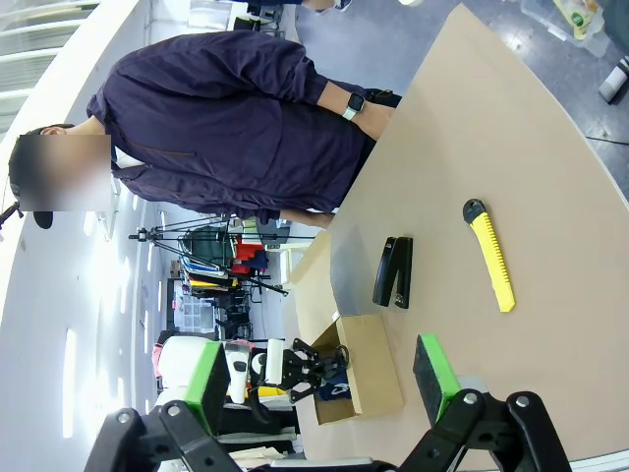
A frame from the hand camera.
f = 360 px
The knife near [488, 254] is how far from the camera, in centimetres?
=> 39.4 centimetres
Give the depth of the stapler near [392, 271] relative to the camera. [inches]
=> 22.0 inches
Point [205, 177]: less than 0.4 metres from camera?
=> no
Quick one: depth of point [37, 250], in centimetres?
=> 230.1 centimetres
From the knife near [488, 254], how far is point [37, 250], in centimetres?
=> 313.2 centimetres
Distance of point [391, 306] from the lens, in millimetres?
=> 623 millimetres
